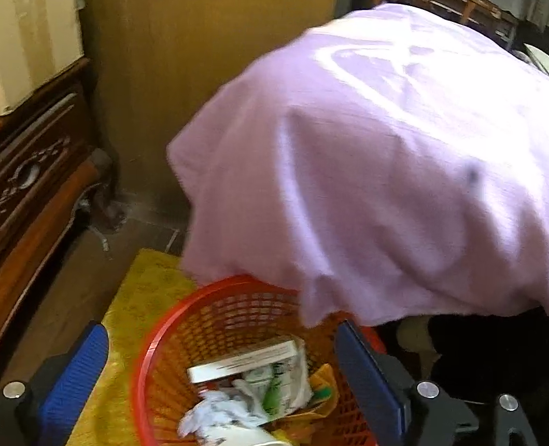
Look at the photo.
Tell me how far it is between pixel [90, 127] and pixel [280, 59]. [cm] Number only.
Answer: 47.1
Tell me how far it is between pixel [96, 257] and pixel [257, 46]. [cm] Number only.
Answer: 56.1
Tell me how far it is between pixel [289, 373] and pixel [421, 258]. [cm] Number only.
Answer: 19.7
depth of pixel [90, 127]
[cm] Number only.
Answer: 50.7
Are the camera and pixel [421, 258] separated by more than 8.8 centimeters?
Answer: Yes.
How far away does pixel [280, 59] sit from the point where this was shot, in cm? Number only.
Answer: 19.6
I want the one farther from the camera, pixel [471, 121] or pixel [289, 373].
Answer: pixel [289, 373]
